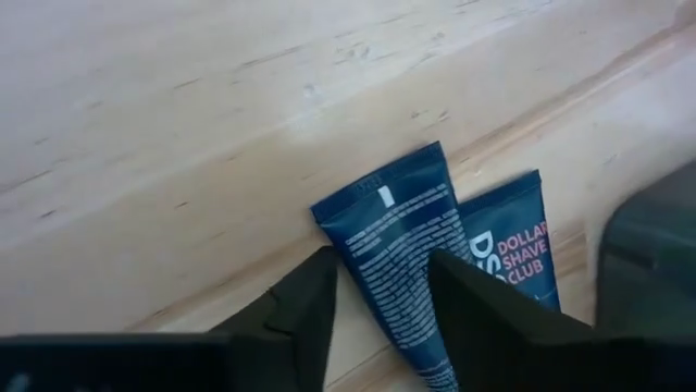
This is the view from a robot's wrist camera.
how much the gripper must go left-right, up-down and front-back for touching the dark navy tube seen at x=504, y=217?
right by 3.5 cm, then up by 1.5 cm, then forward by 0.0 cm
